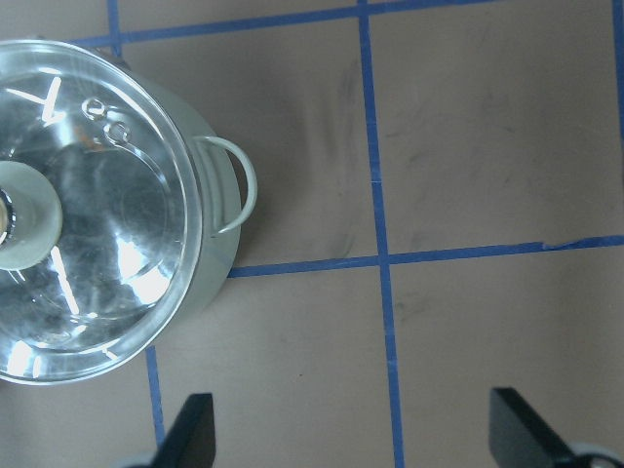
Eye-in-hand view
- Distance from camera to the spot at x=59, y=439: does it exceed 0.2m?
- Yep
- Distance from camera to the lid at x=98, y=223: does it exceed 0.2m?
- Yep
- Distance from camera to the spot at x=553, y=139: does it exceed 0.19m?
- Yep
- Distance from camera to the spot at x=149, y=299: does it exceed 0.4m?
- Nope
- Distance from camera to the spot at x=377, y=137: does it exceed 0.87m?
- Nope
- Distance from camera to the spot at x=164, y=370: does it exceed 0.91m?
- Nope
